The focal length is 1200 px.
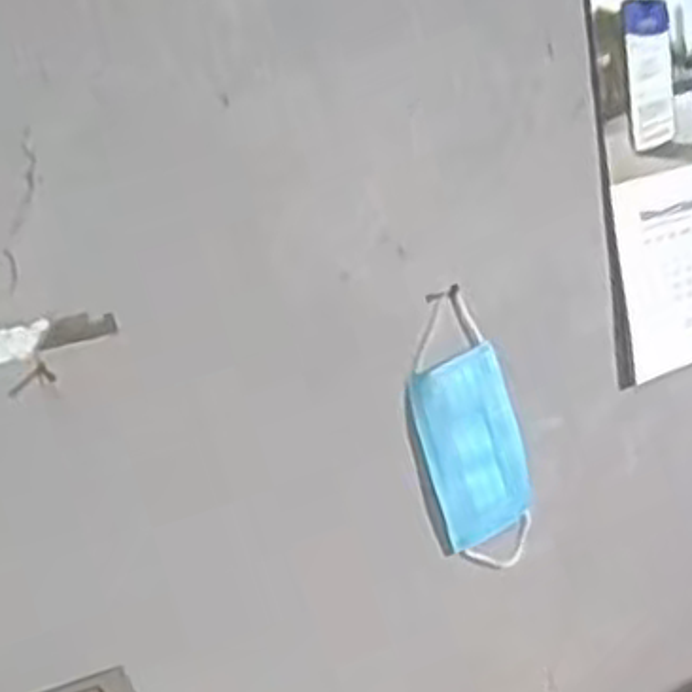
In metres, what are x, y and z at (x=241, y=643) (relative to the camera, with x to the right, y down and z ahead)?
(-0.086, 0.242, 0.968)

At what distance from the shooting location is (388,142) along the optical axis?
100.0cm

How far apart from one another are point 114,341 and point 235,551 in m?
0.19

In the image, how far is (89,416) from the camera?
923 millimetres

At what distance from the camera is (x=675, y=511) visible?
3.987ft

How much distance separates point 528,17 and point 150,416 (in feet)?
1.50

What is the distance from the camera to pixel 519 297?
3.531 feet

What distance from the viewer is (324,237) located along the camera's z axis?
986 mm

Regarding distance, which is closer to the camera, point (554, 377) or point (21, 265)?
point (21, 265)

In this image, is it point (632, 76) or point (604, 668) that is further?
point (604, 668)

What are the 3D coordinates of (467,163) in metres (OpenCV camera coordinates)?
(0.104, -0.150, 1.039)

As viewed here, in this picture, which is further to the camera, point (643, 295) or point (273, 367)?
point (643, 295)

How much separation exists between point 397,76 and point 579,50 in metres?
0.17

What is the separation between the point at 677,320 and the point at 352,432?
13.88 inches

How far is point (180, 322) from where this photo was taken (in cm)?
94.3

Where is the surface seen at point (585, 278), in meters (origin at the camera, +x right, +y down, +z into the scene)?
(0.220, -0.061, 1.107)

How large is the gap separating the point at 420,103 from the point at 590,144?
0.17m

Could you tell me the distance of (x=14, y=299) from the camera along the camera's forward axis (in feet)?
2.94

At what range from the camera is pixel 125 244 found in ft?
3.02

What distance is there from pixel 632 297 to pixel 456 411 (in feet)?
0.69

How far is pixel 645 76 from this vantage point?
3.577 feet

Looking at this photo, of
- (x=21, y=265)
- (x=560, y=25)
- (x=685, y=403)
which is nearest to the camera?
(x=21, y=265)

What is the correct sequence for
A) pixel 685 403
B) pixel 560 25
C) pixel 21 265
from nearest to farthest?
pixel 21 265 < pixel 560 25 < pixel 685 403
